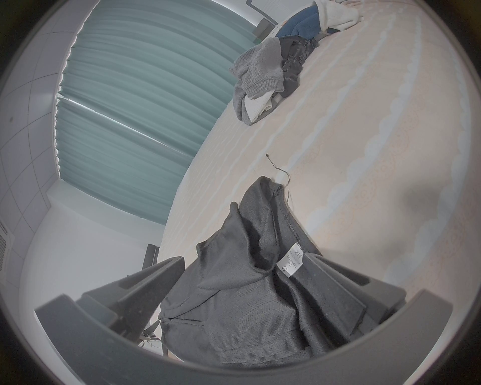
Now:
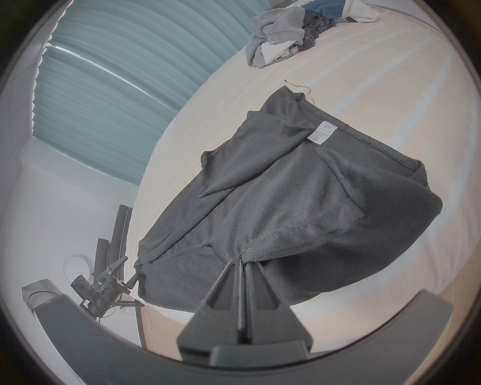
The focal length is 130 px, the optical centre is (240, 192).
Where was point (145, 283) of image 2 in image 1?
[166, 334]
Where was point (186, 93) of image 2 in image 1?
[198, 139]
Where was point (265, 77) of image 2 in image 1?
[251, 143]
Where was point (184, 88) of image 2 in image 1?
[196, 134]
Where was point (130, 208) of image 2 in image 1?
[157, 247]
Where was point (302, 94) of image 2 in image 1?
[280, 186]
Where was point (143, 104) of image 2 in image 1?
[160, 153]
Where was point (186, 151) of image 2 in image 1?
[194, 218]
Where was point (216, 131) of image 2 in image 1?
[213, 209]
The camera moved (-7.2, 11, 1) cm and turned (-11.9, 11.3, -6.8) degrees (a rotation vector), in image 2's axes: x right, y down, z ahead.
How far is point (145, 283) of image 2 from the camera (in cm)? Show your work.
In image 1: (166, 334)
Lens distortion: too large to triangulate
Depth: about 26.6 cm
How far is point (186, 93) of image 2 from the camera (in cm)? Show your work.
In image 1: (198, 139)
Lens distortion: too large to triangulate
Depth: about 117.4 cm
